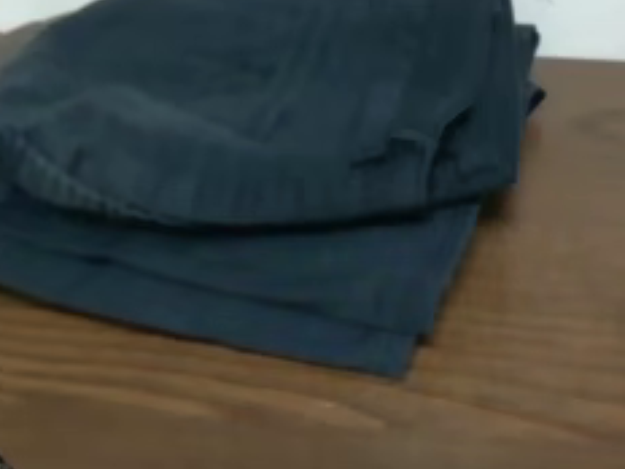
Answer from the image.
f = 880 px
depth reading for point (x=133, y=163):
377 millimeters
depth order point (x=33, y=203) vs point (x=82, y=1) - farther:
point (x=82, y=1)
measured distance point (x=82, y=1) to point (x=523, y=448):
458 millimeters
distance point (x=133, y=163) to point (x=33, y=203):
49 millimeters
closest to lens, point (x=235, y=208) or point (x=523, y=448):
point (x=523, y=448)
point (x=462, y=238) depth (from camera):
379 millimeters
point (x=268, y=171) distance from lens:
373 millimeters
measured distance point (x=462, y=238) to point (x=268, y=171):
88 millimeters
